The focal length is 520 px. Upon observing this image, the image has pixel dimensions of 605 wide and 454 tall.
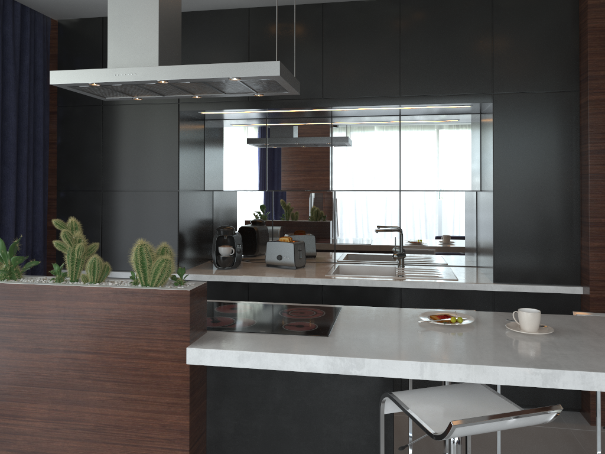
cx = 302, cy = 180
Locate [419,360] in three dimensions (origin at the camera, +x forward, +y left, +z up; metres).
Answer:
(1.77, -0.40, -0.61)

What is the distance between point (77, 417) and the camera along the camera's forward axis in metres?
2.01

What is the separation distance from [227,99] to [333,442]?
88.7 inches

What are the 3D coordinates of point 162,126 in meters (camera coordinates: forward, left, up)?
(3.60, 0.97, 0.37)

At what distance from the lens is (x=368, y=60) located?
11.0 ft

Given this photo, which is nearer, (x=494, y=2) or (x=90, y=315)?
(x=90, y=315)

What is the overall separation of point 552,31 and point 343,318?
2.17 meters

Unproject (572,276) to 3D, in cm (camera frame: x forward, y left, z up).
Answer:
(311, -161, -58)

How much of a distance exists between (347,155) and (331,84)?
25.5 inches

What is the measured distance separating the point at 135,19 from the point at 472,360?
196 centimetres

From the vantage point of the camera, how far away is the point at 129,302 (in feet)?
6.50

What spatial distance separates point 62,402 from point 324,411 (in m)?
1.01

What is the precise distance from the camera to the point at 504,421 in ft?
4.84

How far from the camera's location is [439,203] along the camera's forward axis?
391cm

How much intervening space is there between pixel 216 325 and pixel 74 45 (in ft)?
8.29

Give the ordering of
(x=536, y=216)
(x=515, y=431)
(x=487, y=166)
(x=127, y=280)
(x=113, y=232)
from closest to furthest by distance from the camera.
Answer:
(x=127, y=280), (x=515, y=431), (x=536, y=216), (x=487, y=166), (x=113, y=232)

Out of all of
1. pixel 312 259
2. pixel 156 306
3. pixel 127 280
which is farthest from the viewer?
pixel 312 259

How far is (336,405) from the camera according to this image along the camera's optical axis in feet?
6.59

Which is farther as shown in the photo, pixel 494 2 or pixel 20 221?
pixel 20 221

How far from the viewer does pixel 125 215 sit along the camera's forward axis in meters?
3.64

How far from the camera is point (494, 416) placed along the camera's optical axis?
1459 millimetres

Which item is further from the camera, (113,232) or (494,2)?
(113,232)

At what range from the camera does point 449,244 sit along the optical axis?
12.8ft
